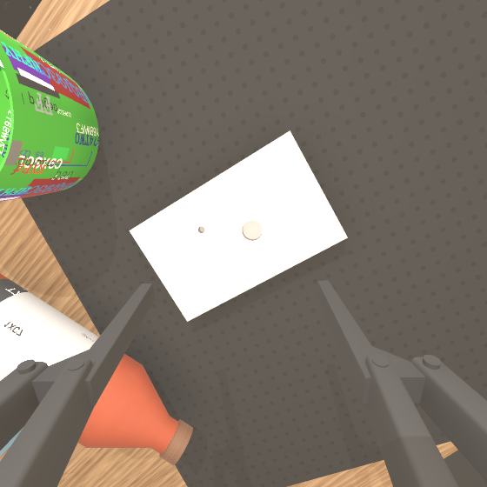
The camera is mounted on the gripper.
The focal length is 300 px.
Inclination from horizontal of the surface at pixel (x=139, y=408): 63 degrees
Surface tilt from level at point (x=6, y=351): 31 degrees
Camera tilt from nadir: 13 degrees
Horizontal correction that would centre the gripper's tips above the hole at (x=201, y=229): 4 cm
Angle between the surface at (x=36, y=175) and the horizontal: 87 degrees
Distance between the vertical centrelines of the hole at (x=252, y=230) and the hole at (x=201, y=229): 4 cm
